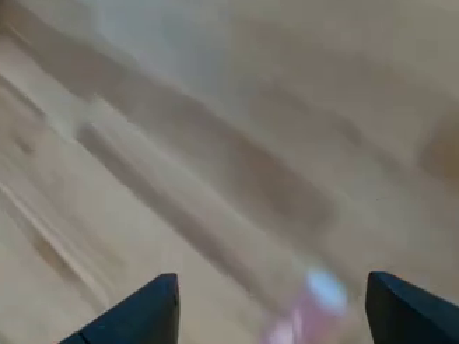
lateral gap from the gripper to the pink bottle located at (298, 316):
Right: 29 mm.
gripper approach offset of the pink bottle located at (298, 316):
153 mm.
the pink bottle located at (298, 316) up/down offset (gripper frame):
Down: 108 mm.
